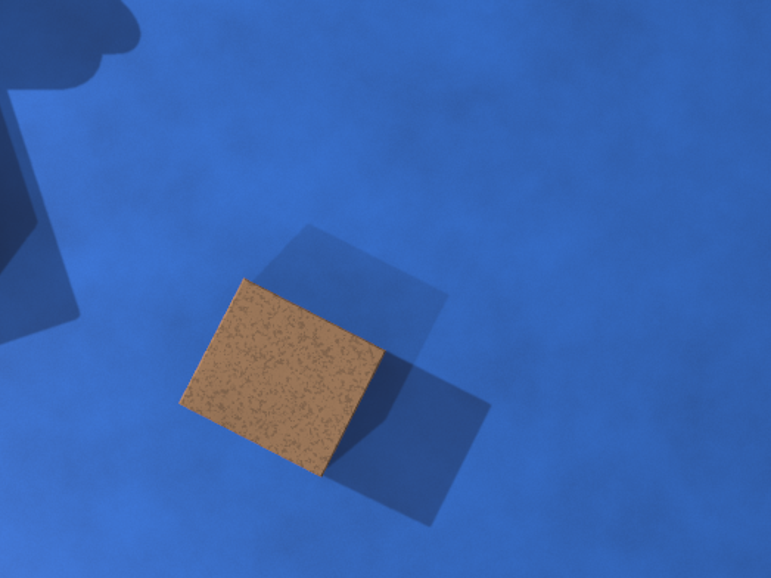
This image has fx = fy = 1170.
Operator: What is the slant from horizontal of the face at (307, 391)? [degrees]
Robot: 0
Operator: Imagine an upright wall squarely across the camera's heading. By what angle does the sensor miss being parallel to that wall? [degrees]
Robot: 82
